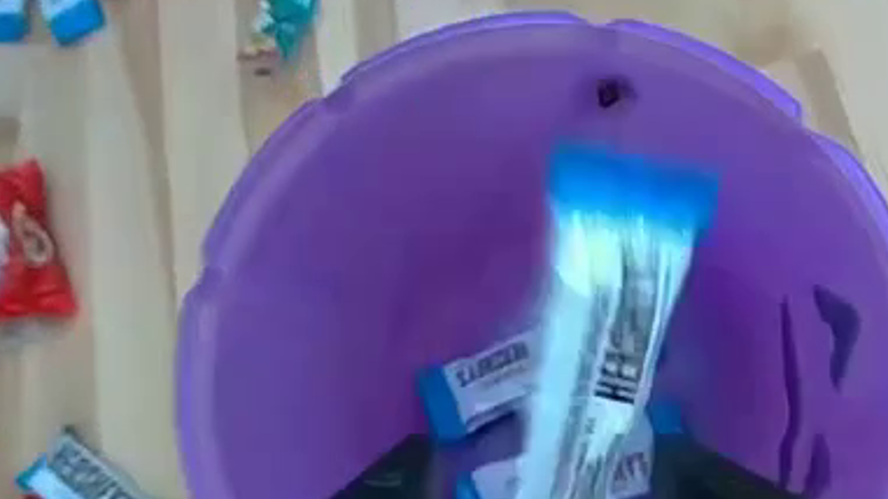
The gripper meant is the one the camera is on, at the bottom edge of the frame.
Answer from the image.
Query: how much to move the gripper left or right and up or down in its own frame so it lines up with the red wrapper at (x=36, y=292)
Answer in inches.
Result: It's 9.1 in to the left and 2.0 in down.
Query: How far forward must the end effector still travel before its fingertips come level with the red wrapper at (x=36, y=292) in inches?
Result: Looks like 10.0 in.
